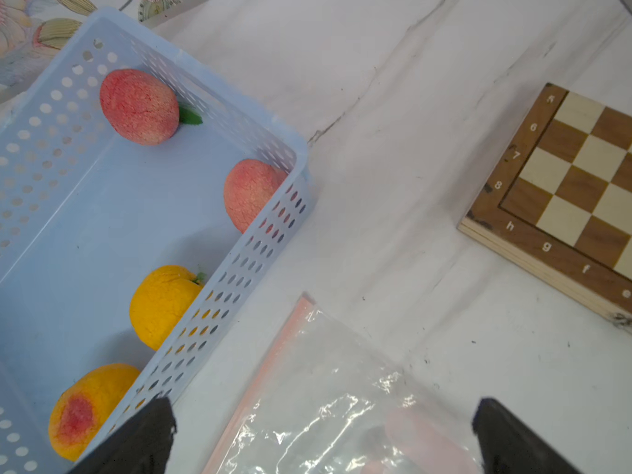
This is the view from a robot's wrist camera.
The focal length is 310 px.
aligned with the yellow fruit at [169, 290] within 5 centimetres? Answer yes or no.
No
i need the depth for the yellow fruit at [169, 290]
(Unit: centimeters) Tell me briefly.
Close to 22.9 centimetres.
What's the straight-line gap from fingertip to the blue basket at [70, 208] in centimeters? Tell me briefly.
roughly 36.8 centimetres
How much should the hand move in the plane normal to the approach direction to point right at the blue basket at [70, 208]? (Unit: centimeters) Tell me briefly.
Move 27.0 centimetres to the left and 3.1 centimetres down.
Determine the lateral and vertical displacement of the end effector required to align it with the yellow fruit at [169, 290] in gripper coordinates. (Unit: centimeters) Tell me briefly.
You'd move 11.3 centimetres to the left and 4.4 centimetres down.
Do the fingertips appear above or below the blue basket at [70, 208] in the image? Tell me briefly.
In the image, the fingertips are below the blue basket at [70, 208].
